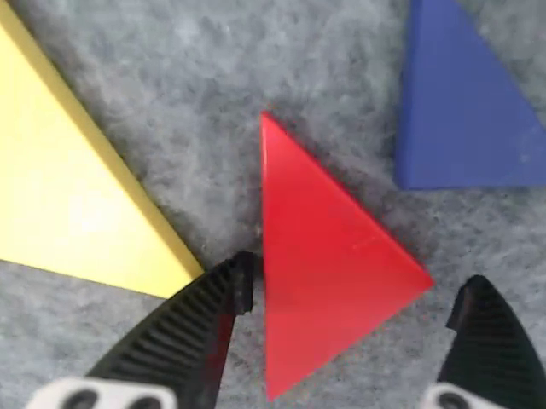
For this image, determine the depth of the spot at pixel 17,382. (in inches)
5.4in
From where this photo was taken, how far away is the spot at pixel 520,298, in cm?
12.3cm
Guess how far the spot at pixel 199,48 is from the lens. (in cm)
9.4cm
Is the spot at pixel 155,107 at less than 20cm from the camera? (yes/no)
Yes
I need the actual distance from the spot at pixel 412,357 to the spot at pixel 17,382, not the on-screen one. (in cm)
14.1cm
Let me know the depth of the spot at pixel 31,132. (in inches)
3.7in
